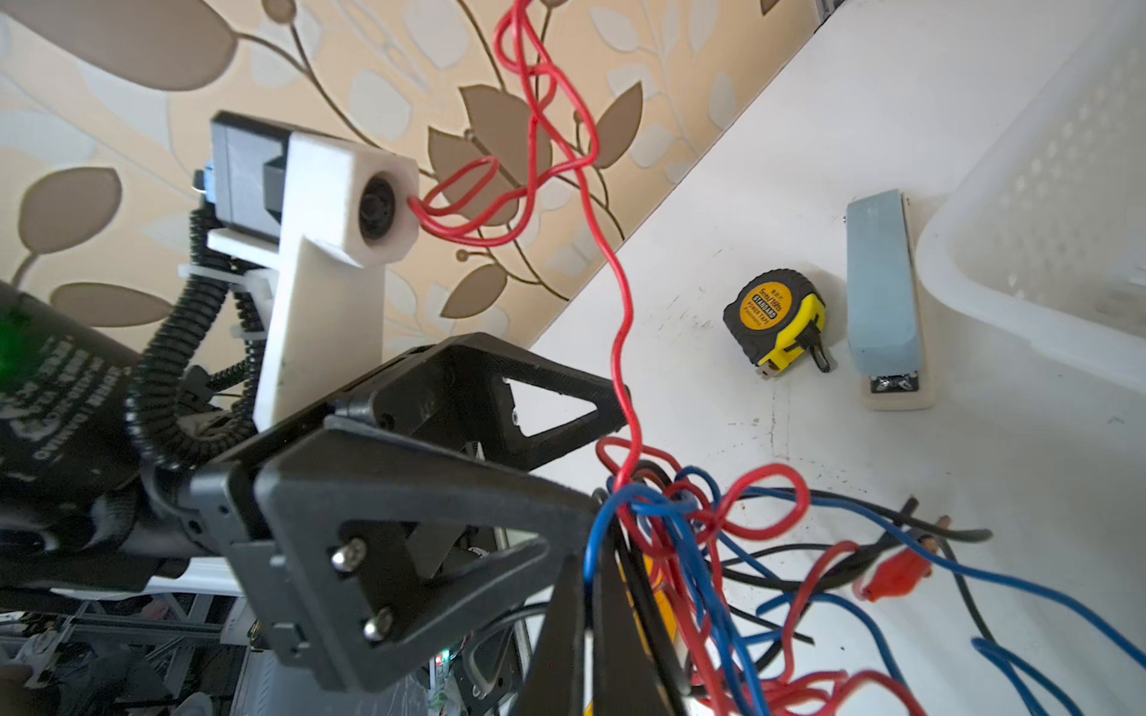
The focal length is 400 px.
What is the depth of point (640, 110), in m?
0.55
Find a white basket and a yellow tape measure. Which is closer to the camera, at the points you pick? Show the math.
White basket: at (1032, 244), depth ≈ 21.0 cm
Yellow tape measure: at (778, 311), depth ≈ 31.3 cm
Depths: 21.0 < 31.3
Closer to the camera: white basket
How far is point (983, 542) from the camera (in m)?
0.21
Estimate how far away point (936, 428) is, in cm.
24.6
